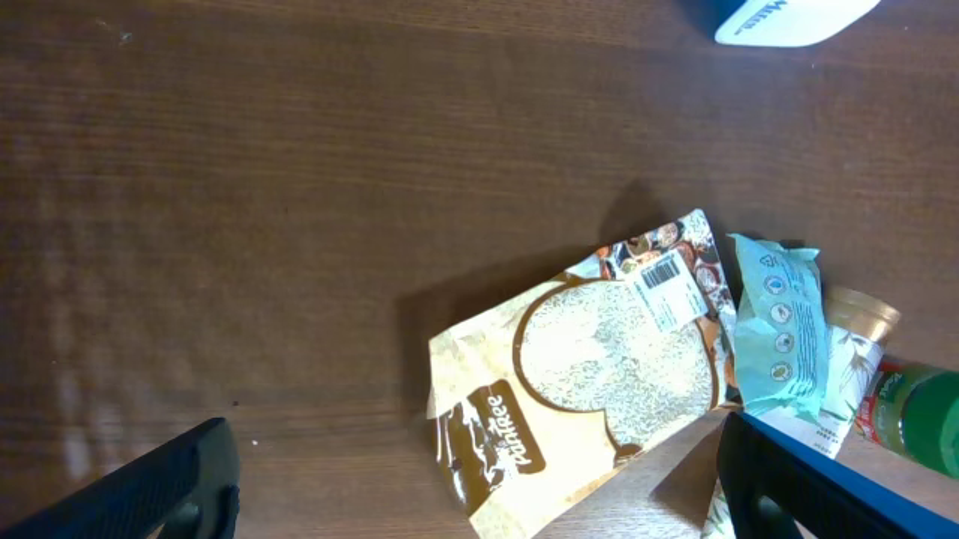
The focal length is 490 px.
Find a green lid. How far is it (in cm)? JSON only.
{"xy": [931, 418], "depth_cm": 30.1}
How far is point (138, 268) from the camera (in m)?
0.297
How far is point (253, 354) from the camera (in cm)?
31.0
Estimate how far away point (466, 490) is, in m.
0.310
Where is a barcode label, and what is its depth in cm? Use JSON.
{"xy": [664, 270], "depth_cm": 33.2}
